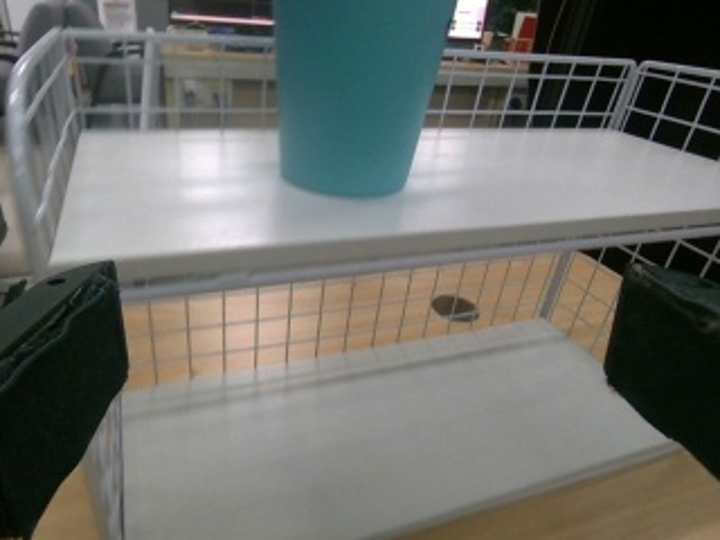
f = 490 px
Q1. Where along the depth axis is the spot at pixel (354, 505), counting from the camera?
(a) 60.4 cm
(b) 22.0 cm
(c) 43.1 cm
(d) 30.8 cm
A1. (d)

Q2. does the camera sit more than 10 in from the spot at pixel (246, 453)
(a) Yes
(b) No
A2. (a)

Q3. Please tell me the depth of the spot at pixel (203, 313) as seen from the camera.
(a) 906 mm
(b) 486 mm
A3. (b)

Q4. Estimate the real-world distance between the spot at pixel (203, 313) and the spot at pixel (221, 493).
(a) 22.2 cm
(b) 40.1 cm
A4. (a)

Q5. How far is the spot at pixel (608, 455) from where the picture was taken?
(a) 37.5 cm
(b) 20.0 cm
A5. (a)

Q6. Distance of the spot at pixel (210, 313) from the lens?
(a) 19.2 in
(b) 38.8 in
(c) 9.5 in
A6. (a)

